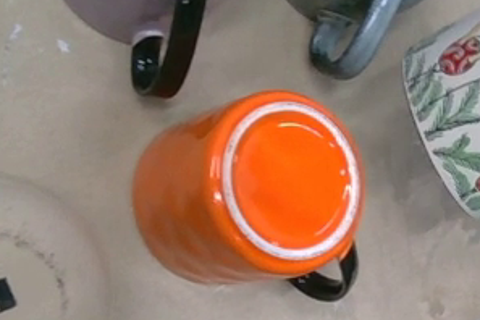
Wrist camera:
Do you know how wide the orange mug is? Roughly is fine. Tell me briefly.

From the image, the width of the orange mug is estimated at 11 cm.

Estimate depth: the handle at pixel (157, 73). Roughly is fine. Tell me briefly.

From where the picture was taken, the handle at pixel (157, 73) is about 32 cm away.

